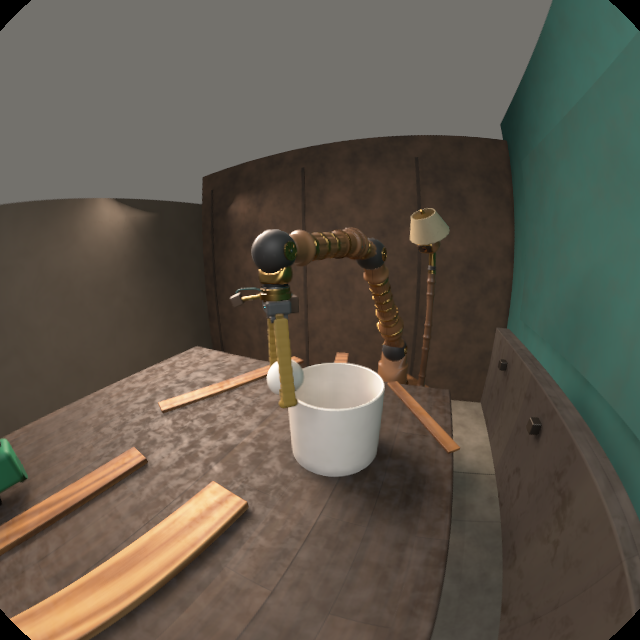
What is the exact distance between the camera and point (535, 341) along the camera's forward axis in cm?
138.4

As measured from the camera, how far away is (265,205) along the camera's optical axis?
2.78 meters

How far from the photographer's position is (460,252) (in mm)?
2107

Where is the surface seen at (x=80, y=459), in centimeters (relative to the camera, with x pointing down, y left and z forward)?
(53.1, 91.2, 58.2)

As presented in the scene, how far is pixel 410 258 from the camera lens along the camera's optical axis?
2.31 meters

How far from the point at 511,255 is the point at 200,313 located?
3873 millimetres

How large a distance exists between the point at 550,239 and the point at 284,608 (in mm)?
1963

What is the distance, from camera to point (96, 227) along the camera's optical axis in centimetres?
187.2

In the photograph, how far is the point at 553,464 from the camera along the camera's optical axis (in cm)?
33.4

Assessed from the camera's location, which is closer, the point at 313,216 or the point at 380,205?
the point at 380,205

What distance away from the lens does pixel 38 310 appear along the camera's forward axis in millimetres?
1384

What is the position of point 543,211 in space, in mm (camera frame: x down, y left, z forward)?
(-686, -1414, 1110)

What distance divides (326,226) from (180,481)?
8.160ft

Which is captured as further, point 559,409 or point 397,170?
point 397,170

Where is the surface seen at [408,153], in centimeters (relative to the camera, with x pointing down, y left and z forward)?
(-159.9, -85.0, 204.1)

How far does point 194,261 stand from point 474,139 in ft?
12.04

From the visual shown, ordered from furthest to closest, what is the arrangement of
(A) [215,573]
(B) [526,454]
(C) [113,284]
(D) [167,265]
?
1. (D) [167,265]
2. (C) [113,284]
3. (B) [526,454]
4. (A) [215,573]

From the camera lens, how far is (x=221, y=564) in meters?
0.38

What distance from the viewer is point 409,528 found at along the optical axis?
1.602 ft

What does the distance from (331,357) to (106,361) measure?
2.59 metres

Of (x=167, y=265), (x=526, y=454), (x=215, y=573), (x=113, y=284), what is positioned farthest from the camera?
(x=167, y=265)

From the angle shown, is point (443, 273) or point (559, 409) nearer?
point (559, 409)

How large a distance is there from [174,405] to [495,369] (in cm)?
145.0
